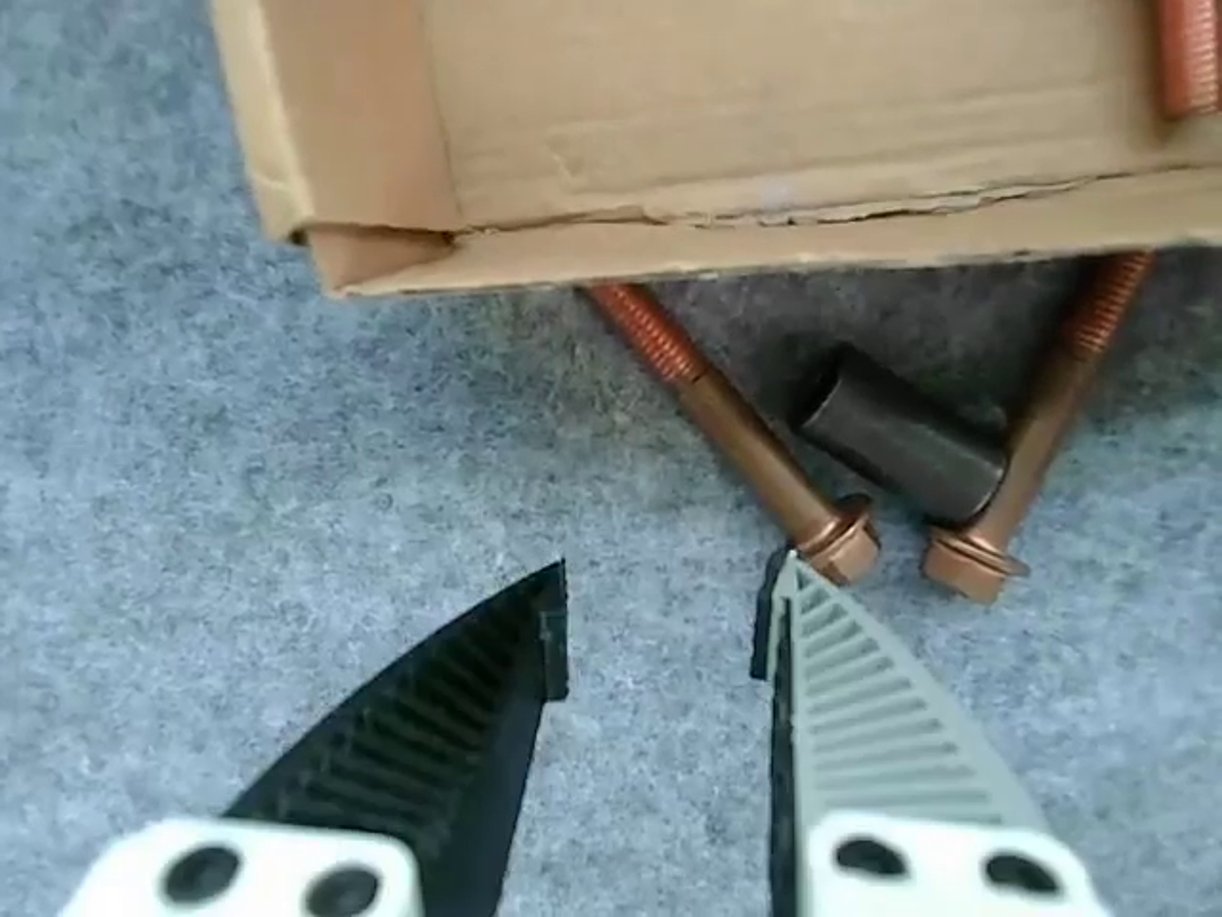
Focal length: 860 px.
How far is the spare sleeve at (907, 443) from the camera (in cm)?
14.1
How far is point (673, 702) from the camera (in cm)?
17.2
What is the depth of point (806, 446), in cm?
15.4
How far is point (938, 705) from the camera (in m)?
0.096
